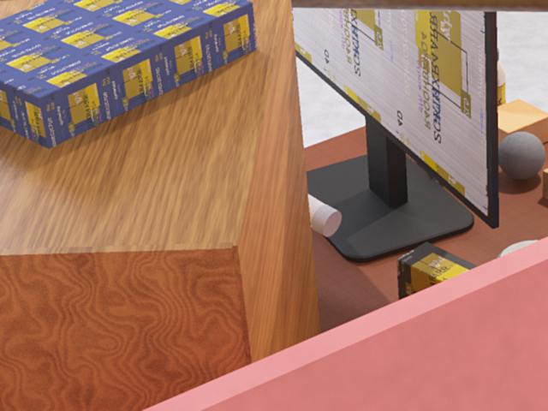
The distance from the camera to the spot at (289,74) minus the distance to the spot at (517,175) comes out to -0.5 meters.
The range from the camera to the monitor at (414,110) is 1.5 meters.
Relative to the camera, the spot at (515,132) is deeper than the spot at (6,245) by 0.9 meters.
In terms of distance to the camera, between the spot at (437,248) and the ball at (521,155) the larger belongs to the ball at (521,155).
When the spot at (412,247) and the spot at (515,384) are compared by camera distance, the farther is the spot at (412,247).
